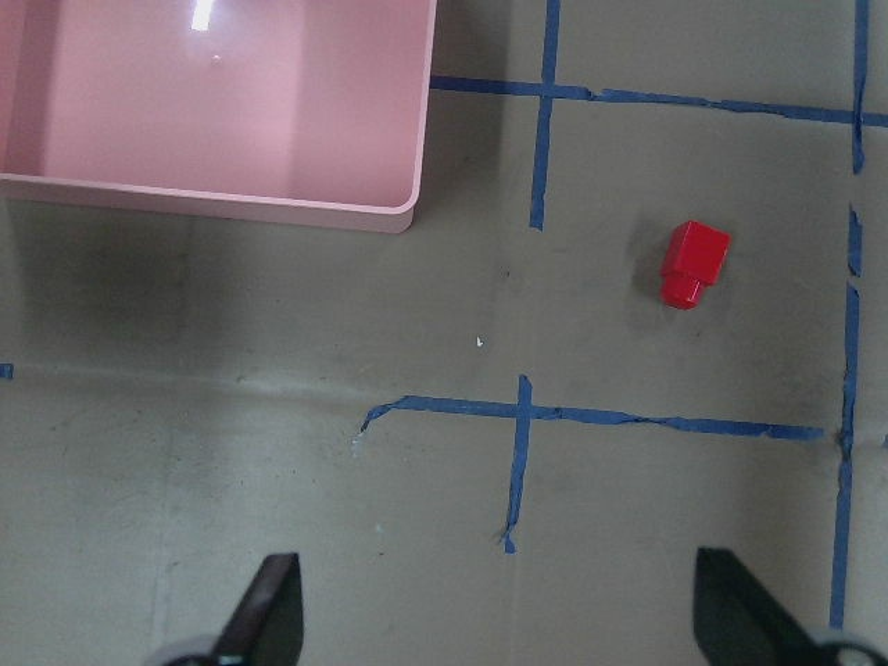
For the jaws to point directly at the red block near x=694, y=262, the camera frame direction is up.
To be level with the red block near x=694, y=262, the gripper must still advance 11.4 in.
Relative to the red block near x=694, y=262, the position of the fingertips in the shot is lower.
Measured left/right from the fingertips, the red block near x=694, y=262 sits 6.2 in to the right.
